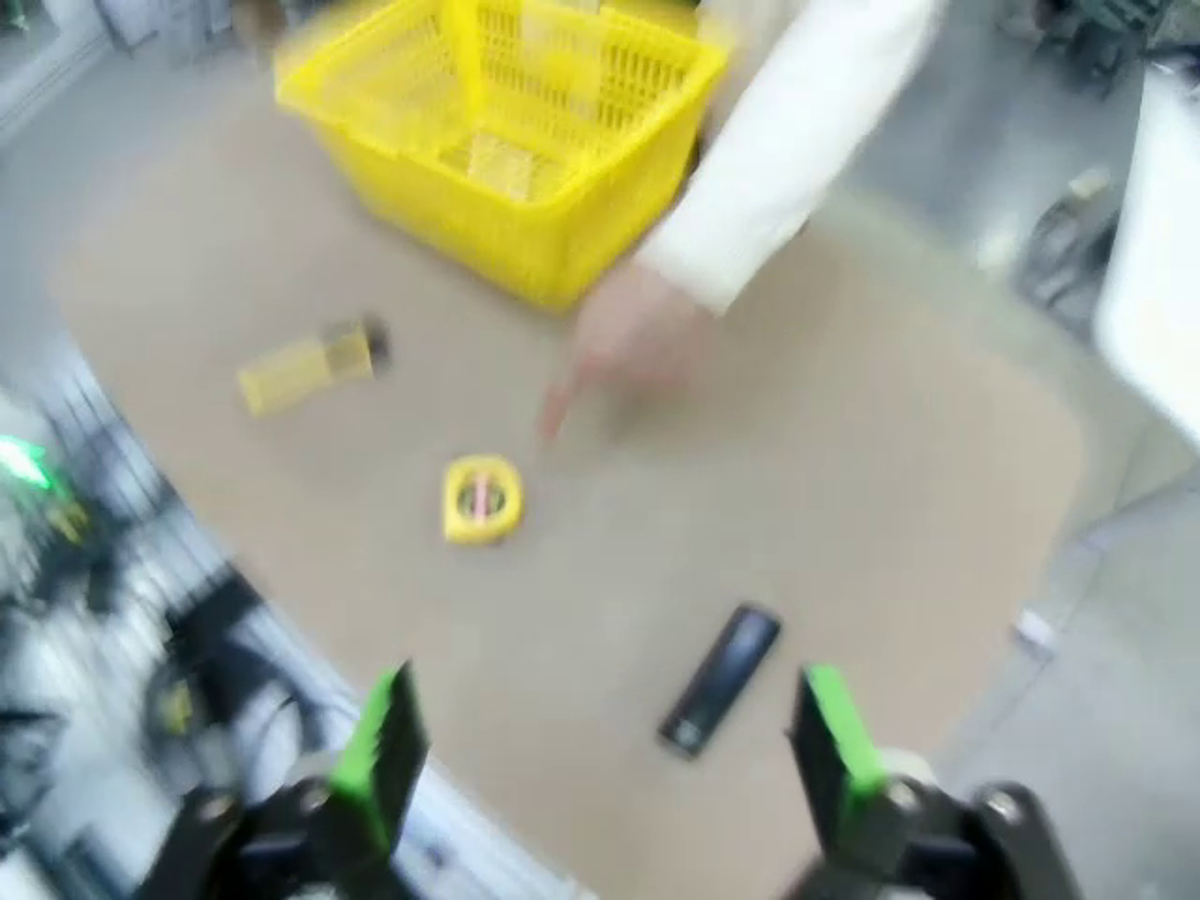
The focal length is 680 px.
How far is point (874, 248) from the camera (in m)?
1.744
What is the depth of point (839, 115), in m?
0.404
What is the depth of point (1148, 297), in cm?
62.1
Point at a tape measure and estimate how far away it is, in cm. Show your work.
Pixel: (480, 488)
Edge pixels: (482, 456), (482, 542)
Size in pixels = 542 − 456 = 86 px
True size ≈ 6.6 cm
Depth = focal length × true size / size in pixels = 680 × 6.6 / 86 = 52.2 cm
